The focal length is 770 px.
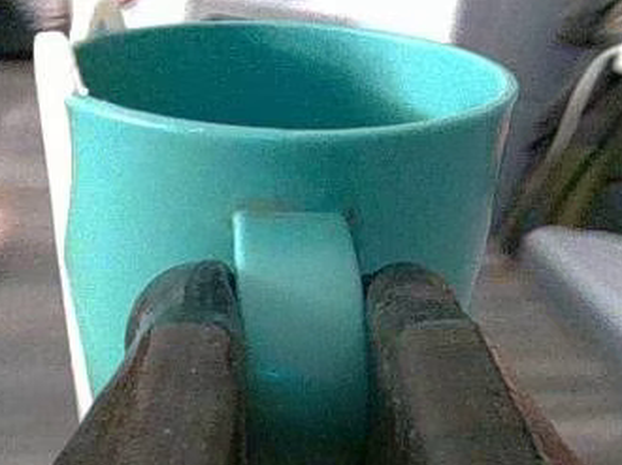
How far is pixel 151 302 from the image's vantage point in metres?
0.088

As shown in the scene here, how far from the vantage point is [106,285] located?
118 mm

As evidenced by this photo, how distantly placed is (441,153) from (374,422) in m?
0.045

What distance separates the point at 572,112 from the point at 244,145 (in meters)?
0.607

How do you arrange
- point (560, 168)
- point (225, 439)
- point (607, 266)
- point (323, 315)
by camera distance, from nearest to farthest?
1. point (225, 439)
2. point (323, 315)
3. point (607, 266)
4. point (560, 168)

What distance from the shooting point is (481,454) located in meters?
0.062

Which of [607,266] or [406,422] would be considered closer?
[406,422]

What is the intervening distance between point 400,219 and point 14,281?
9.84 inches

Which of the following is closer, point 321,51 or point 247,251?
point 247,251

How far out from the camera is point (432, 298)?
0.088m

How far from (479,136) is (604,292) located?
37.7 centimetres

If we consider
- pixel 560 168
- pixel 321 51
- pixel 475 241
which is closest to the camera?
pixel 475 241

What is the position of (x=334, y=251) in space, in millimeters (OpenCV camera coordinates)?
(3, 2, 94)

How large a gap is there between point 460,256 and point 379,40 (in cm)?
6.8

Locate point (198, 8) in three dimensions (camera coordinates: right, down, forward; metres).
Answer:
(-0.082, -0.162, 0.560)

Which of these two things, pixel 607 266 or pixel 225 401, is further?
pixel 607 266

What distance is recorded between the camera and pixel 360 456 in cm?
8.1

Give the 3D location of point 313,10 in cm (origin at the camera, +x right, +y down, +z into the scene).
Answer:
(0.1, -16.4, 57.9)

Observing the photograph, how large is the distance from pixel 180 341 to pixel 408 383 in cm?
2.2

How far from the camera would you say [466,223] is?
0.402 ft

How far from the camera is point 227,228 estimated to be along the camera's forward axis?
0.102m

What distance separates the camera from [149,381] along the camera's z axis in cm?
6.8

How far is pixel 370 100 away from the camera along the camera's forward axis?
179mm
